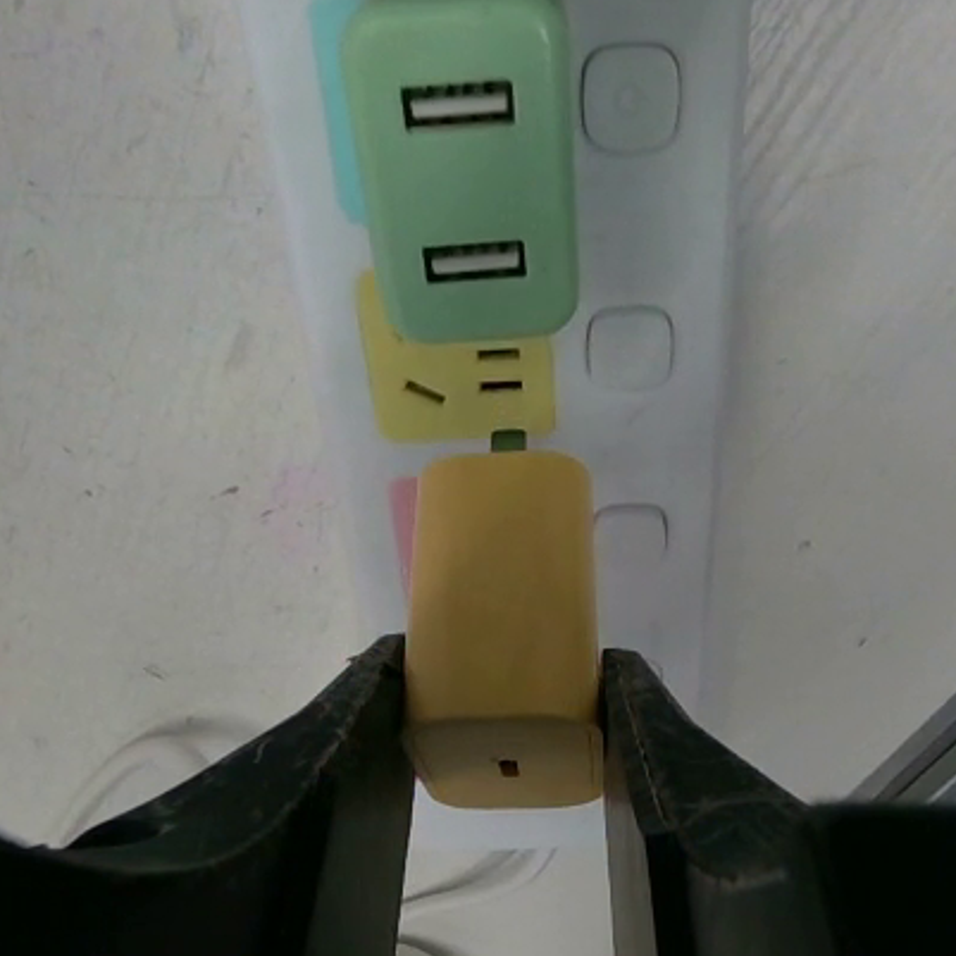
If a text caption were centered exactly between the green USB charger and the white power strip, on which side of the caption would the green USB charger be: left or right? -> Left.
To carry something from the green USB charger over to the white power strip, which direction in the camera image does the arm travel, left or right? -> Right.
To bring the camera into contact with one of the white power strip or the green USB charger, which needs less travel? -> The green USB charger.
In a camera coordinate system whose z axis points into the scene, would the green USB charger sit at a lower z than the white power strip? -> Yes.
